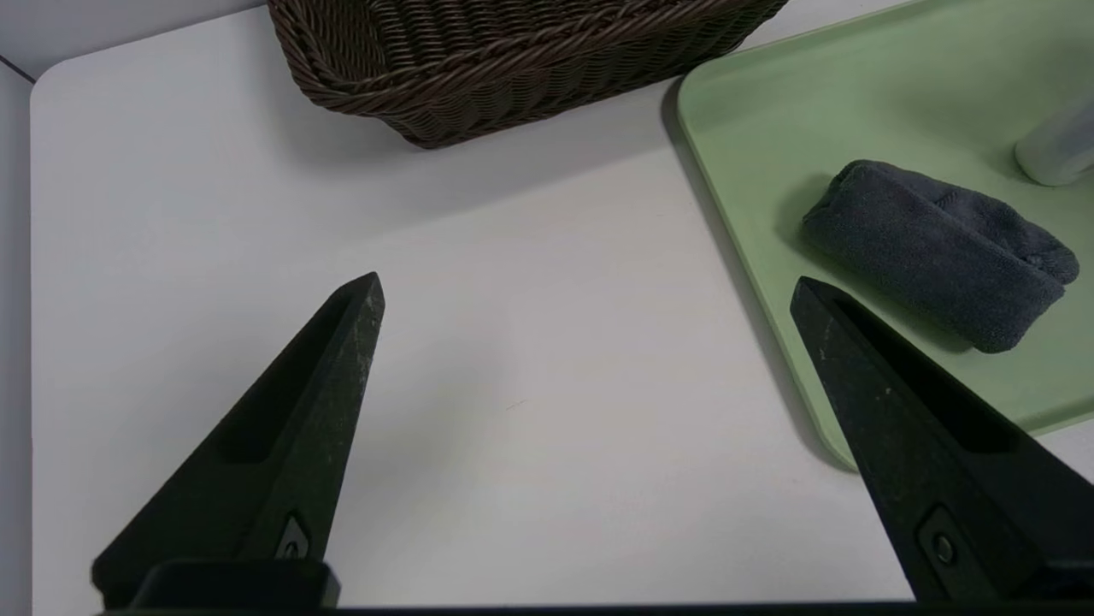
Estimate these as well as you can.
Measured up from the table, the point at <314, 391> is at 22.6 cm.
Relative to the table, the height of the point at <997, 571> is 23.3 cm.
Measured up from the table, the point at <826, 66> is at 0.0 cm.
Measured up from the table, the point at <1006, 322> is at 4.0 cm.
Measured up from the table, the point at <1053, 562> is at 24.0 cm.
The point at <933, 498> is 22.3 cm above the table.
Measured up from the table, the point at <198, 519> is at 24.3 cm.
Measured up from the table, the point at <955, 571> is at 22.4 cm.
